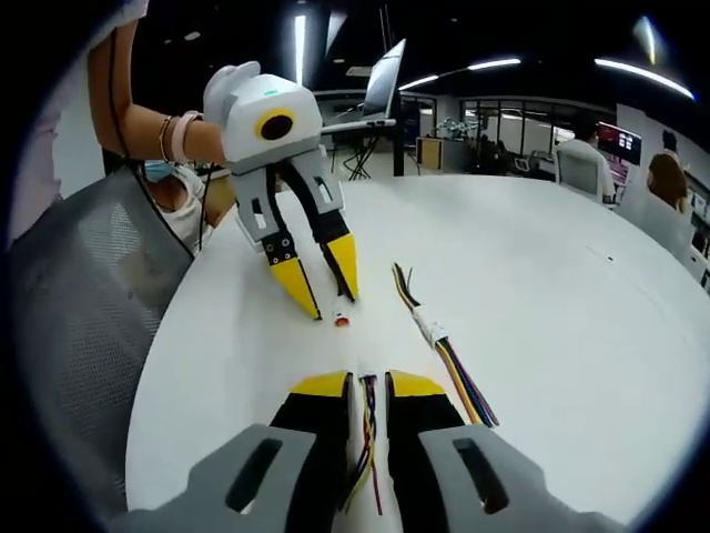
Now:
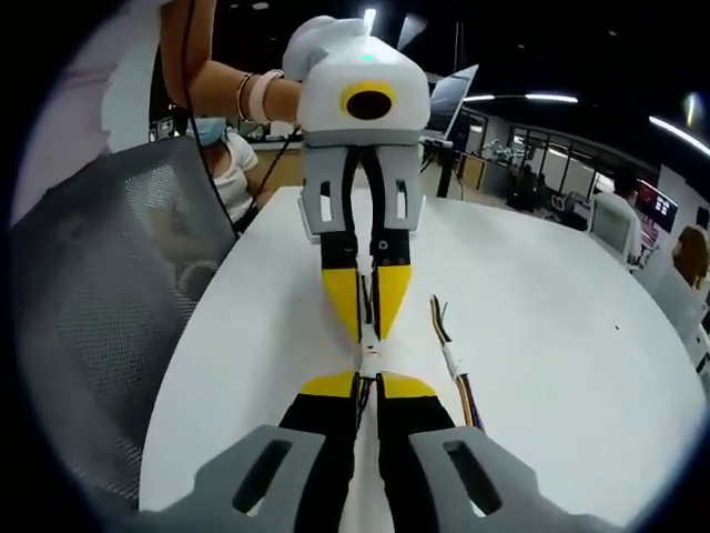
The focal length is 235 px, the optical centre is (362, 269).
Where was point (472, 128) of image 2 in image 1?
[422, 111]
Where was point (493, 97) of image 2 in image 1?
[436, 76]
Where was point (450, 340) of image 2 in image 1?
[419, 304]
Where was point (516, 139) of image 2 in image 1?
[468, 112]
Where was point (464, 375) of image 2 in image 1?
[443, 340]
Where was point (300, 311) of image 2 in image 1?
[256, 310]
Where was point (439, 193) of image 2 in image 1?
[396, 174]
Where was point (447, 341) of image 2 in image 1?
[416, 306]
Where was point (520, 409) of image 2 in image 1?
[523, 363]
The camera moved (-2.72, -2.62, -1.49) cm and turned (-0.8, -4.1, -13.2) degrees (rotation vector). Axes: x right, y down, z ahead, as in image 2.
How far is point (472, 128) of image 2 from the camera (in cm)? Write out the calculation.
Match in image 1: (422, 111)
Lens distortion: too large to triangulate
Estimated depth ≈ 475.6 cm
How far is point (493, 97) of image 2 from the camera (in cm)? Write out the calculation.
Match in image 1: (436, 76)
Lens distortion: too large to triangulate
Estimated depth ≈ 394.5 cm
